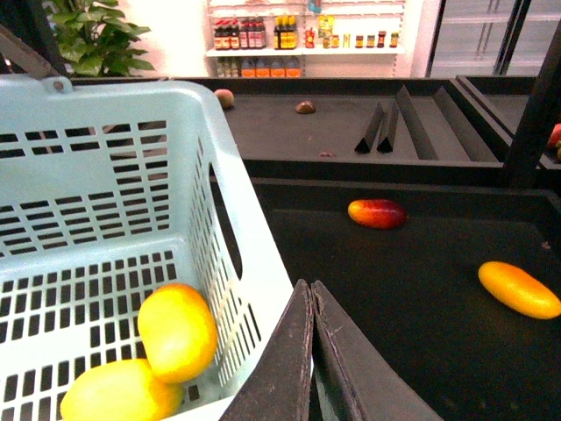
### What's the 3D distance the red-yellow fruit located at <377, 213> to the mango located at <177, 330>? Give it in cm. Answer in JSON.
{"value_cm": 54.9}

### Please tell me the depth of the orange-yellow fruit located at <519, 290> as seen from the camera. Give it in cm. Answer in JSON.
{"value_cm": 55.4}

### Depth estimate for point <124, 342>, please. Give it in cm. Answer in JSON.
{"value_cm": 35.1}

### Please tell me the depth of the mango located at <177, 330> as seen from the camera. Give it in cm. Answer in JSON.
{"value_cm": 29.4}

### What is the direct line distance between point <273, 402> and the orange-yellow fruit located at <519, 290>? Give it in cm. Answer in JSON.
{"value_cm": 63.2}

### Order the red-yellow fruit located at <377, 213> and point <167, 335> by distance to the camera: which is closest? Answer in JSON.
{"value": "point <167, 335>"}

